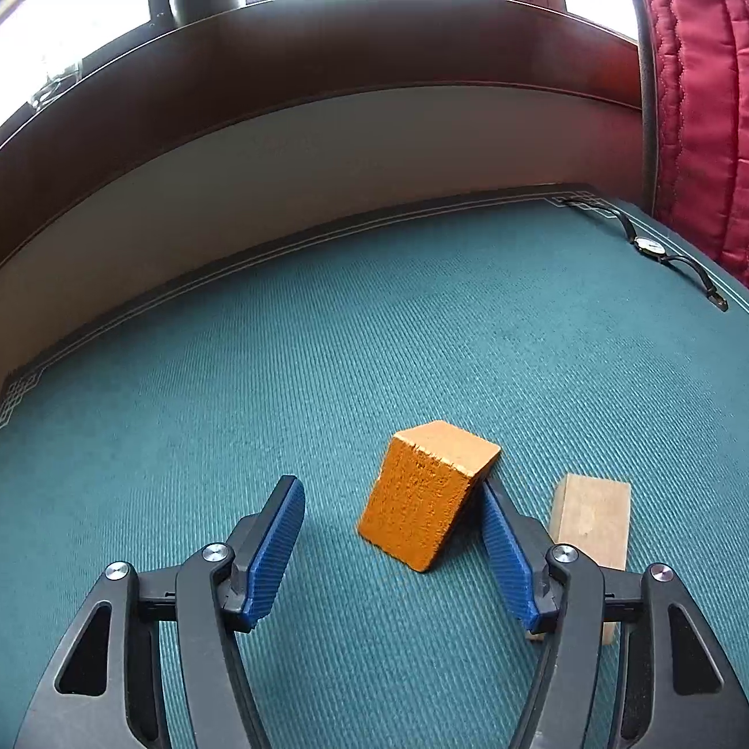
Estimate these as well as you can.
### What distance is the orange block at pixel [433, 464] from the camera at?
Depth: 104 millimetres.

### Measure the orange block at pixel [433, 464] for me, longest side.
It's 49 millimetres long.

